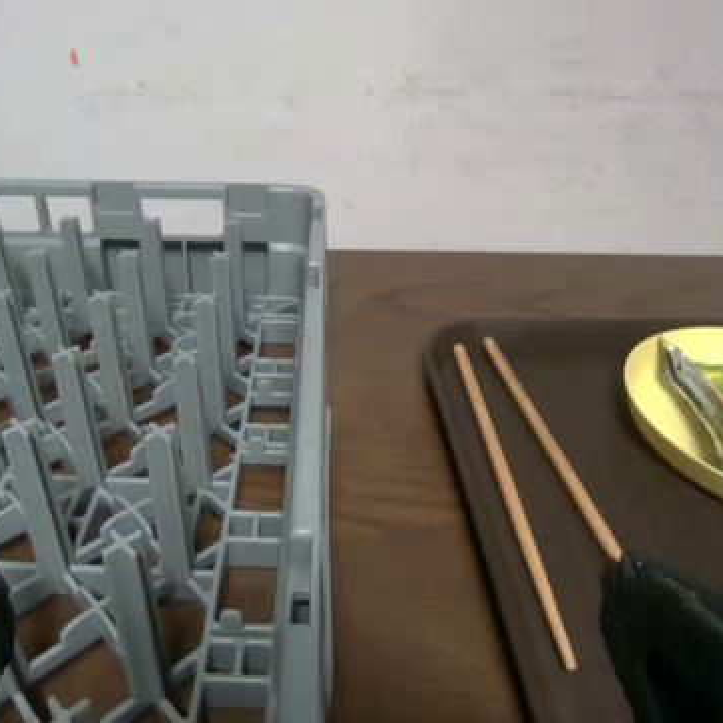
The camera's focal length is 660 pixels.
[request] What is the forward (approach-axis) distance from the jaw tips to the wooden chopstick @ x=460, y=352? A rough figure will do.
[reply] 33 cm
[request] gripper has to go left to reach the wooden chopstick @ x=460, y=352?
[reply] Nope
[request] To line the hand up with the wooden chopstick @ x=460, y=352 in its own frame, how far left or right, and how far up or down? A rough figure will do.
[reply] 11 cm to the right, 12 cm down
